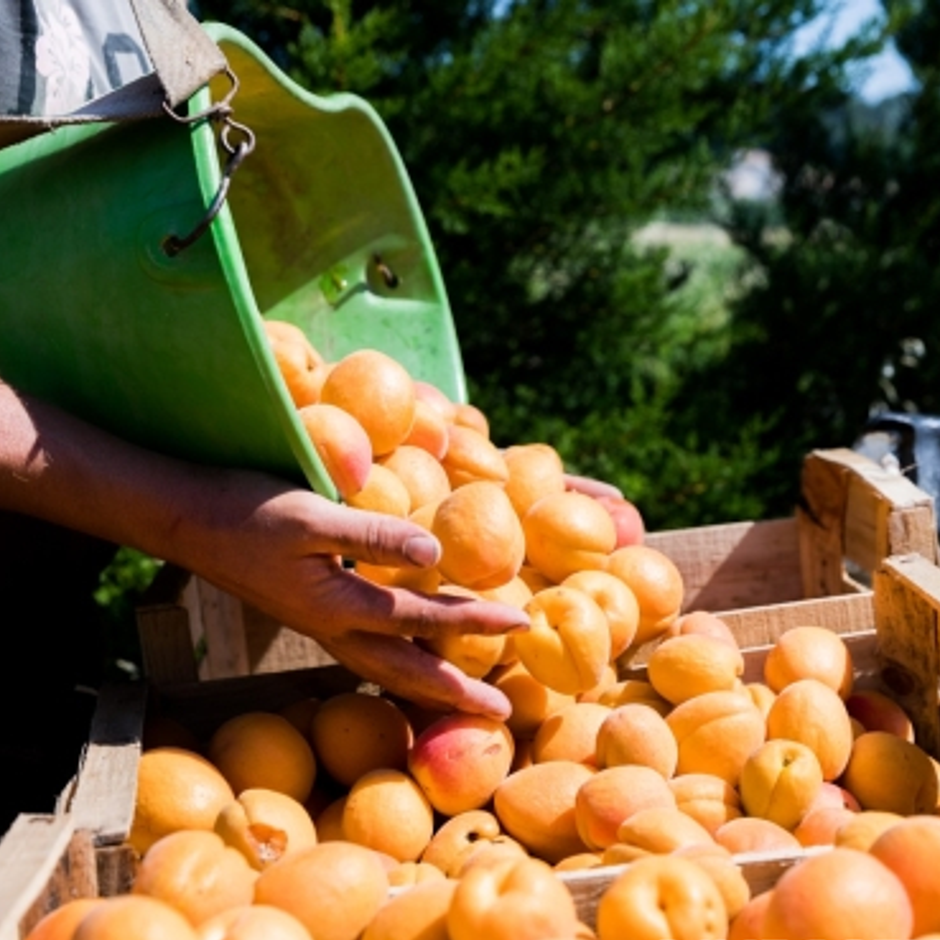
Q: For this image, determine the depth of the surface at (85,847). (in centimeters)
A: Looks like 80.3 centimeters.
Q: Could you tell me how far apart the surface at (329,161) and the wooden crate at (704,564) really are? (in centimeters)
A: ~30.7 centimeters
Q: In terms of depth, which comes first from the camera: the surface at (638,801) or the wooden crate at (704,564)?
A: The surface at (638,801) is closer.
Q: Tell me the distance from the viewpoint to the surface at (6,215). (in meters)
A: The camera is 0.902 meters from the surface at (6,215).
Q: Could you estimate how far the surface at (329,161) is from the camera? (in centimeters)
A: Looks like 112.9 centimeters.
